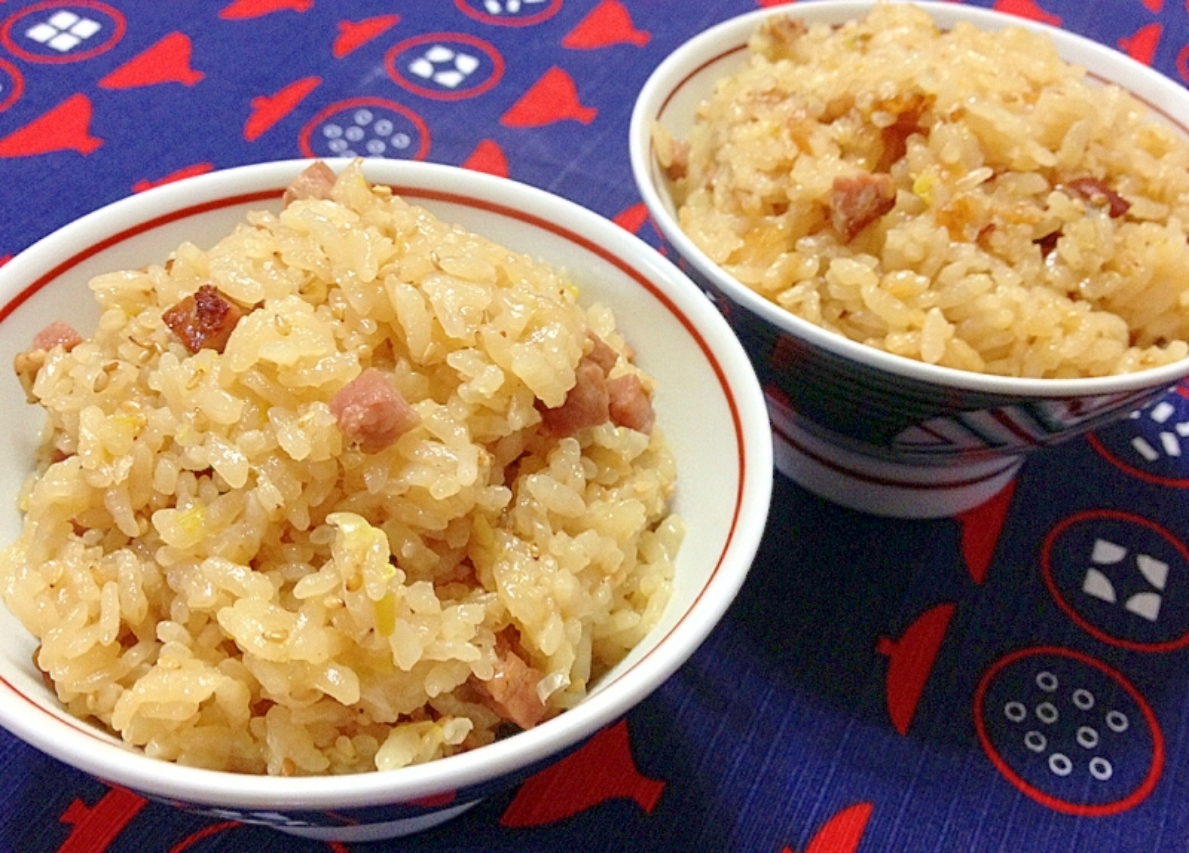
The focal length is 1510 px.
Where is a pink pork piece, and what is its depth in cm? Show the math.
Pixel: (372, 412)
Endpoints: (341, 388), (403, 434)
Span in pixels = √((403 - 341)² + (434 - 388)²) = 77 px
Real span ≈ 1.2 cm
Distance = focal length · real span / span in pixels = 1510 · 1.2 / 77 = 23.5 cm
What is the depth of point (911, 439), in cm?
31.1
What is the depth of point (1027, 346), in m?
0.302
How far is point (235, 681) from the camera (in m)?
0.228
